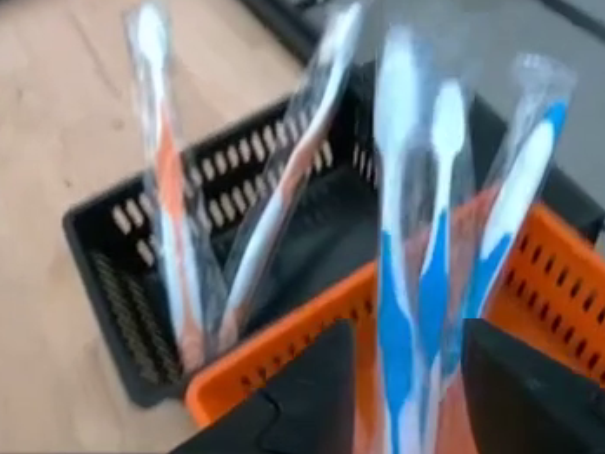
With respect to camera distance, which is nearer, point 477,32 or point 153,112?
point 153,112

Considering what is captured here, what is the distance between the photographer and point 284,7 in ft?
1.305

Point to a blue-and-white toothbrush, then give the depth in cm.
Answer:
[398, 279], 20.4 cm

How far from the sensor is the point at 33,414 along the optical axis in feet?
0.896

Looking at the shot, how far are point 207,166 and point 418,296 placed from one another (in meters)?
0.132

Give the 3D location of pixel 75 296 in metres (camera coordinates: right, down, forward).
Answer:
(-0.120, 0.037, 0.310)

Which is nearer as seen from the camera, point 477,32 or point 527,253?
point 527,253

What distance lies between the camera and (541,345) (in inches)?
9.36

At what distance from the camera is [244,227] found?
0.885ft

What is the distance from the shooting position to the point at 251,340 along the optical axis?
20.7cm

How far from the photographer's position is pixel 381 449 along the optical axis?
19.7 cm

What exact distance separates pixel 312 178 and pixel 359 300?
0.372 feet

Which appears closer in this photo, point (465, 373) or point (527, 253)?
point (465, 373)

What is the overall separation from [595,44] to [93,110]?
1580 millimetres

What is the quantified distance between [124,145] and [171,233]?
0.138m

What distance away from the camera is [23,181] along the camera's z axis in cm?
37.1

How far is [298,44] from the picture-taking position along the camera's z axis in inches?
14.86

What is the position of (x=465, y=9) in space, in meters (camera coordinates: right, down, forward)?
(0.516, -0.687, 1.764)
